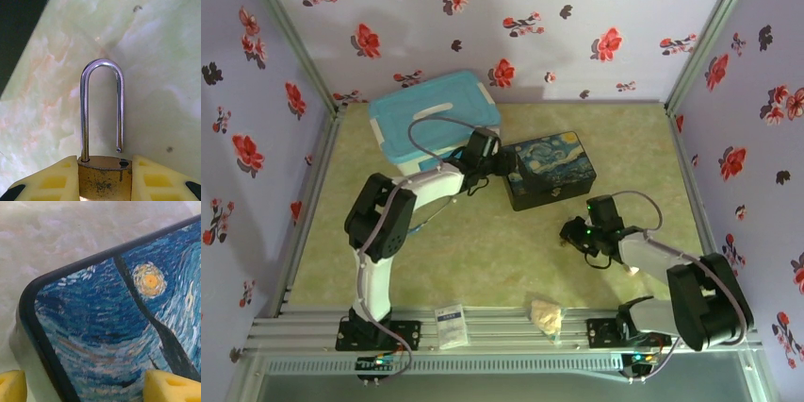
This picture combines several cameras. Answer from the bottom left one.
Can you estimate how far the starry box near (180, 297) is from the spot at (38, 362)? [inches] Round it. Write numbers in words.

Three inches.

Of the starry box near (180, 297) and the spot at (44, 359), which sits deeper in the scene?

The starry box near (180, 297).

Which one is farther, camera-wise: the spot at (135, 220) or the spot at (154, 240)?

The spot at (135, 220).

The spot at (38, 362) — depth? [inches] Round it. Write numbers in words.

Four inches.

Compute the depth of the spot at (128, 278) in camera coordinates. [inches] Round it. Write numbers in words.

Four inches.

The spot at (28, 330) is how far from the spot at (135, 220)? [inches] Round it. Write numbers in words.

Seven inches.

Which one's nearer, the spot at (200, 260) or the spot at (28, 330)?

The spot at (28, 330).

